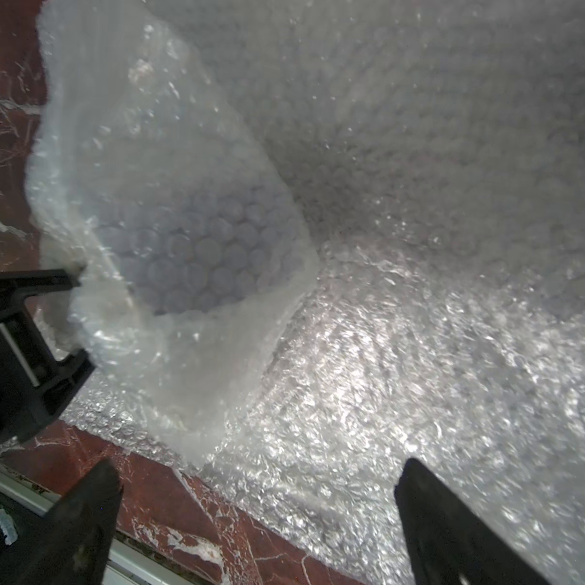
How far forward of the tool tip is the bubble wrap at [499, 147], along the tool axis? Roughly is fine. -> 11 cm forward.
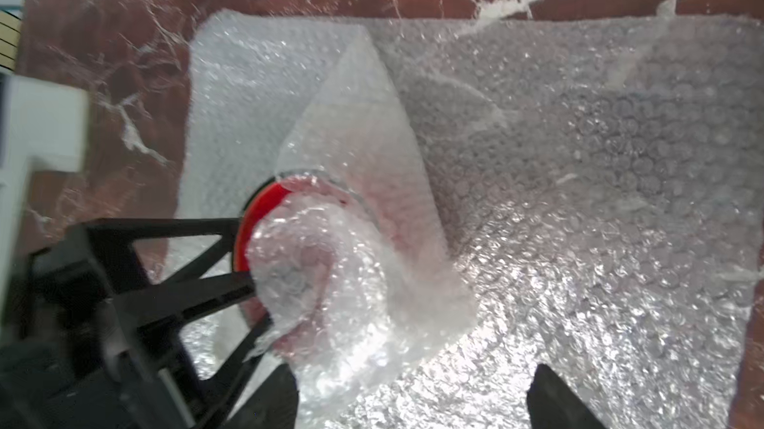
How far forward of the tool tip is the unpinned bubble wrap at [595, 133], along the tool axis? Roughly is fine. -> 13 cm forward.
